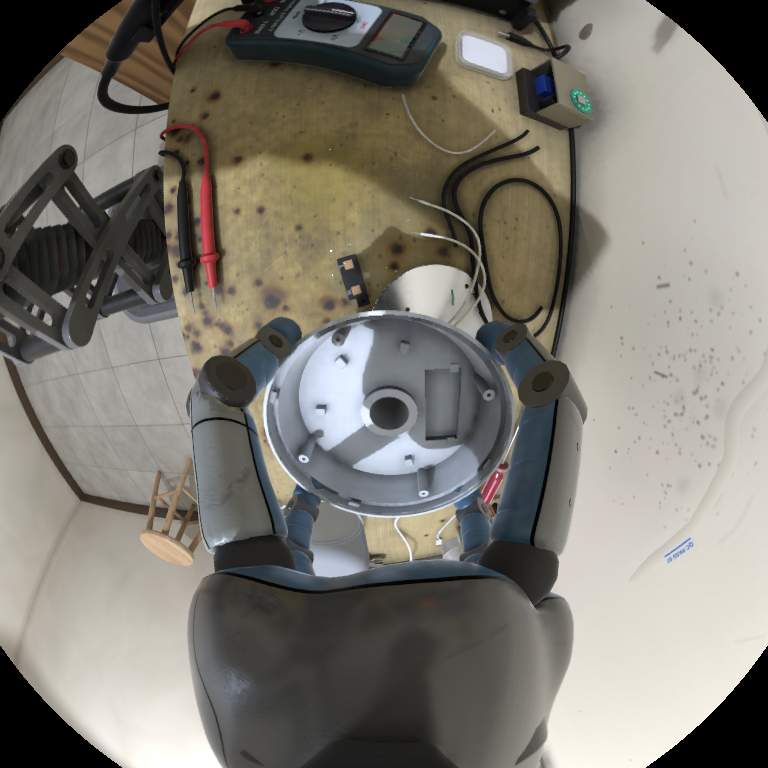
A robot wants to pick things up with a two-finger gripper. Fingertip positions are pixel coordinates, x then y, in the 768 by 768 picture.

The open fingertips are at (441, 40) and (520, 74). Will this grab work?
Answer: No

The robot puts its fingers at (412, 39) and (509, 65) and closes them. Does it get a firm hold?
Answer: No

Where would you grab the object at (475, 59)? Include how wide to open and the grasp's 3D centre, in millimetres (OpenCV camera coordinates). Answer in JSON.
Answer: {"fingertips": [[478, 86], [481, 29]], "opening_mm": 77, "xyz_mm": [76, -257, 97]}

